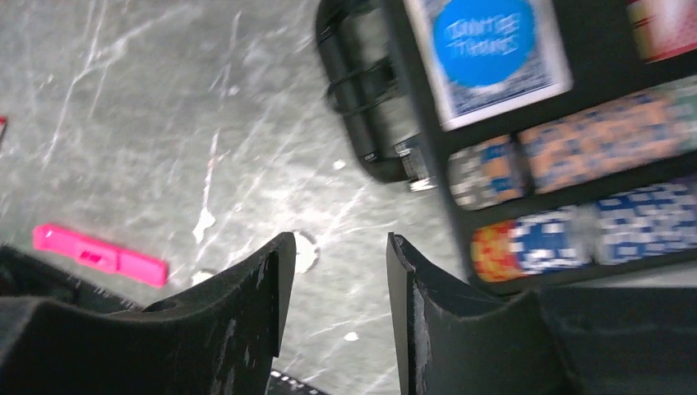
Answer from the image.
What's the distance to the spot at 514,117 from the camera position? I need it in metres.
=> 0.207m
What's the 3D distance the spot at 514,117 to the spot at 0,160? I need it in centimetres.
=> 52.2cm
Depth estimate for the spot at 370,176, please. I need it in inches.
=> 10.7in
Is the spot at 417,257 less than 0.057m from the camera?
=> no
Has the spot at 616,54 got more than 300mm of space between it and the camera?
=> no
